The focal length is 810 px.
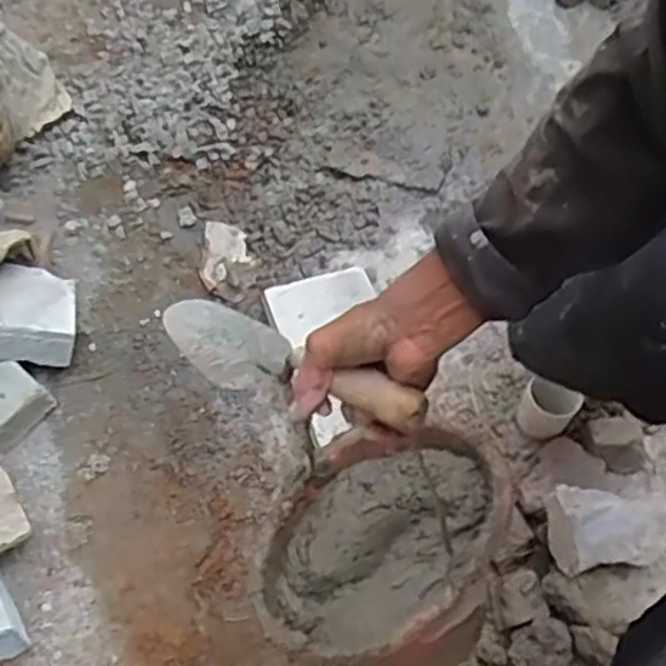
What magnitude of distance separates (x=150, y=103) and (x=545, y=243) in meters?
1.36

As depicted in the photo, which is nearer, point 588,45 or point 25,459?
point 25,459

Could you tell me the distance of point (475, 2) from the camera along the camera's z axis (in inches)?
77.59

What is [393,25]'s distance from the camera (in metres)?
1.89

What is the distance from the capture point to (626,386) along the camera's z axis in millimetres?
854

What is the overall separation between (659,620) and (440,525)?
31.3 cm

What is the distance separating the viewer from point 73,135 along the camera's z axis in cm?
162.7

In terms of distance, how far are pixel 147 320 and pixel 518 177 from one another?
3.258 ft

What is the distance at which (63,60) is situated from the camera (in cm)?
172.4

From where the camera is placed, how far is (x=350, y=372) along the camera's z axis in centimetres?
63.9

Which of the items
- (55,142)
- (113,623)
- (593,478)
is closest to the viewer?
(113,623)

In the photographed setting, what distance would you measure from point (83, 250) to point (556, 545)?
97.5cm

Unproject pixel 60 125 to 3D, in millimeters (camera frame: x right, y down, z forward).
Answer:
(-549, -419, 1621)

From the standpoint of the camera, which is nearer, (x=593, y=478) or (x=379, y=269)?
(x=593, y=478)

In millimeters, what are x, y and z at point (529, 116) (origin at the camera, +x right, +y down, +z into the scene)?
(423, -467, 1791)

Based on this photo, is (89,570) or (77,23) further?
(77,23)

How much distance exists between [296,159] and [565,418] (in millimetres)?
782

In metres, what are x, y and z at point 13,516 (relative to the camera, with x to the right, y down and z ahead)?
(-0.478, 0.275, 1.178)

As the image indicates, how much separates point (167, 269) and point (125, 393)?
0.911 feet

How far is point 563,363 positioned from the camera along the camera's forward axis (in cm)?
84.8

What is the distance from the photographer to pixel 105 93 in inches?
67.42

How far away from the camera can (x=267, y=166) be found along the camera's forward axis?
67.68 inches

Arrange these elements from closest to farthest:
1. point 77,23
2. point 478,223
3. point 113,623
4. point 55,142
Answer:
point 478,223, point 113,623, point 55,142, point 77,23
